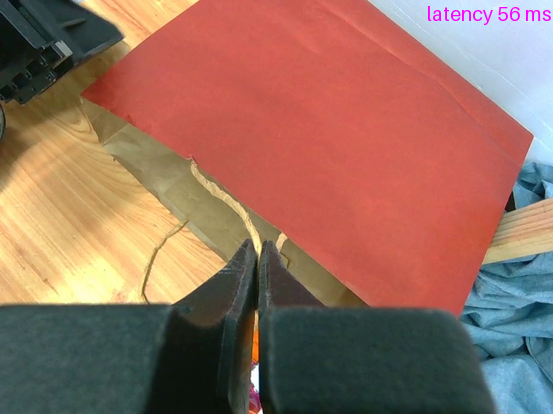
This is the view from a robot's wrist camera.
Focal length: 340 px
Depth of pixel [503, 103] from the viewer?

about 0.362 m

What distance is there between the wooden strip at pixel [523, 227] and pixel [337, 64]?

about 0.206 m

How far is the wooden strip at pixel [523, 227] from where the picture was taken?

about 0.246 m

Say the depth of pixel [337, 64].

about 0.314 m

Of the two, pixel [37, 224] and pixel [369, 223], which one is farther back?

pixel [37, 224]

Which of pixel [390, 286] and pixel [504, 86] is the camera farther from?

pixel [504, 86]

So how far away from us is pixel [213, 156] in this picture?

about 0.246 m

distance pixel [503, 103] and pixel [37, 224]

about 0.499 m

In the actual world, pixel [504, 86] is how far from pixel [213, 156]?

about 0.319 m

